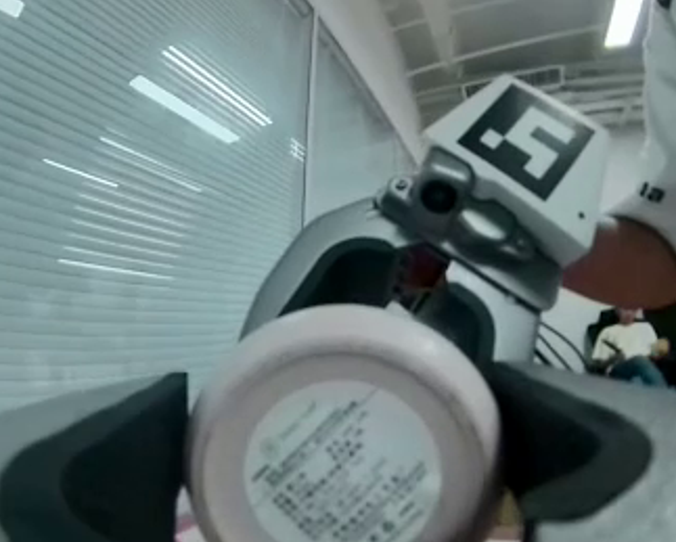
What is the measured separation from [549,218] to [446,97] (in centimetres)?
342.7

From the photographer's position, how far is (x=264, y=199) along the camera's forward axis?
2.766 ft

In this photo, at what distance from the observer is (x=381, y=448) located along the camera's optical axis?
0.087 metres

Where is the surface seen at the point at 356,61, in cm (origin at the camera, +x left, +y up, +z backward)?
(-11.0, 112.2, -146.3)

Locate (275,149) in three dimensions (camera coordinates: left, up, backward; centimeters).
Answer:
(18.8, 36.1, -88.2)

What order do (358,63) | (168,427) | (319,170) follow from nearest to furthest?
(168,427) < (319,170) < (358,63)

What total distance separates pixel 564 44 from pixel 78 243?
365.6 cm

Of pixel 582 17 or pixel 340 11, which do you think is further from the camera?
pixel 582 17

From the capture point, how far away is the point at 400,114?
2.229m

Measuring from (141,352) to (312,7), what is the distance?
1.414 metres

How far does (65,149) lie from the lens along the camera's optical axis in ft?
1.264

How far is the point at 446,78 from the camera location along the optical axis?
2.675 metres

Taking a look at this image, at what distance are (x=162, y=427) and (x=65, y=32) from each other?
663 millimetres

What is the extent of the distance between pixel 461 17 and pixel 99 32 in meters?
2.747

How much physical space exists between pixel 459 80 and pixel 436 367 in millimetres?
3437

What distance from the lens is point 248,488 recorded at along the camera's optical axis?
8.5 centimetres

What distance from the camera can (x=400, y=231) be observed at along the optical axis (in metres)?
0.141

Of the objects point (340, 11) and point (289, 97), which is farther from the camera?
point (340, 11)

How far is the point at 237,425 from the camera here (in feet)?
0.284

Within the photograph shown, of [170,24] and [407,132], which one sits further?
[407,132]

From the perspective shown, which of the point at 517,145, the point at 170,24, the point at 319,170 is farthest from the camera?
the point at 319,170

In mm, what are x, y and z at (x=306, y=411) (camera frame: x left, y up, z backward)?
(9, -40, -88)

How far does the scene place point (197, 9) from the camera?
0.591 meters
